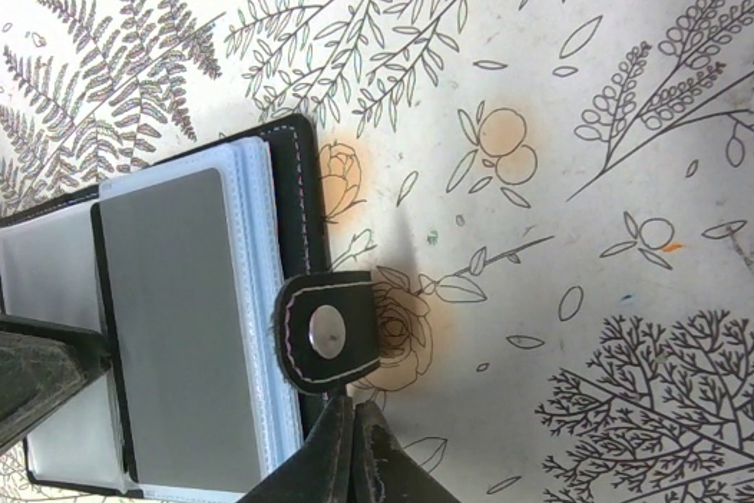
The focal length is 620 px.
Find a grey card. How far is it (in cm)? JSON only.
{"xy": [172, 320], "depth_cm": 17.4}
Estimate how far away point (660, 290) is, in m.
0.113
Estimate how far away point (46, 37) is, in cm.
21.6
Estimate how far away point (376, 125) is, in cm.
14.4
